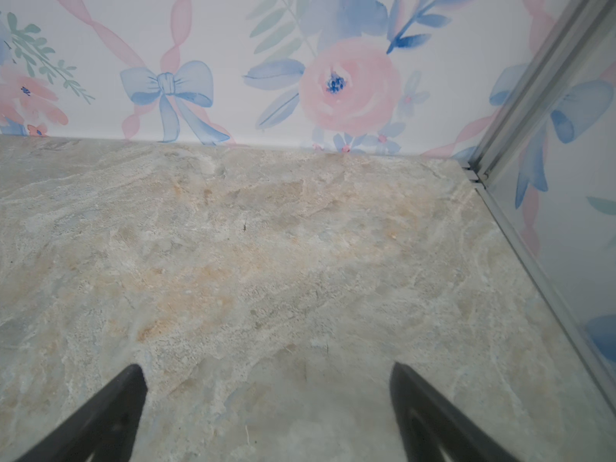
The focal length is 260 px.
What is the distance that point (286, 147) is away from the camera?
1.473 ft

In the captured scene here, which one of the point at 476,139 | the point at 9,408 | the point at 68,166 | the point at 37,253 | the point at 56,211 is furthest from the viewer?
the point at 476,139

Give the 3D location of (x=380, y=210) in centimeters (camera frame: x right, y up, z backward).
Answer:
(8.9, 2.6, -35.4)

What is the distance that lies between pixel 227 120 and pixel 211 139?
4.6 centimetres

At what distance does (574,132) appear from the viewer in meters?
0.359

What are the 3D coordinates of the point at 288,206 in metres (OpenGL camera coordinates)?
(-0.029, 0.031, -0.339)

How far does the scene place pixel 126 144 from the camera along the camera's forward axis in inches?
15.03

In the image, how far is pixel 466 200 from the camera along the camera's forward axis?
383mm

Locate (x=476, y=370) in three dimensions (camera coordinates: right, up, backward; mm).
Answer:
(139, -110, -243)

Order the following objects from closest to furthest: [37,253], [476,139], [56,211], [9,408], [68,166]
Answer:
[9,408] < [37,253] < [56,211] < [68,166] < [476,139]

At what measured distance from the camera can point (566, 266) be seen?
0.351 meters

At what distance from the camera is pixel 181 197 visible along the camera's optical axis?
0.325 metres

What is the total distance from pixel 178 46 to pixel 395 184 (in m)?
0.353

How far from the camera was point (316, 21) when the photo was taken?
0.333 m

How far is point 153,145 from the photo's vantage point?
0.388 meters

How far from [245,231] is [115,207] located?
0.175 metres

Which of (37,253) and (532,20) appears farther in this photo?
(532,20)

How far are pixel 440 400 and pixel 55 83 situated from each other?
572mm

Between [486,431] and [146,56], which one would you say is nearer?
[486,431]

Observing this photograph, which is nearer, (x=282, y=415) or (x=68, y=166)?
(x=282, y=415)

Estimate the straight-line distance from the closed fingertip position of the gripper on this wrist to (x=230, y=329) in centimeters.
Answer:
15.3

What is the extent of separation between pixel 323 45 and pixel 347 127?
11.8 cm

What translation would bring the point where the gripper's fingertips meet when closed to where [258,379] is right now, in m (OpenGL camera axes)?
(-0.026, -0.064, -0.117)

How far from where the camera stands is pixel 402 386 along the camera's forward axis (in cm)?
9.2

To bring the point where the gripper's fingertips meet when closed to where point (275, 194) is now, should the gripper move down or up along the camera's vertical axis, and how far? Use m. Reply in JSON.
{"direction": "up", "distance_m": 0.097}

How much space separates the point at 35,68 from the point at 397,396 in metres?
0.578

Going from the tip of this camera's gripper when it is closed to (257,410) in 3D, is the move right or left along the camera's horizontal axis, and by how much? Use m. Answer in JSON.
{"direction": "left", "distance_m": 0.024}
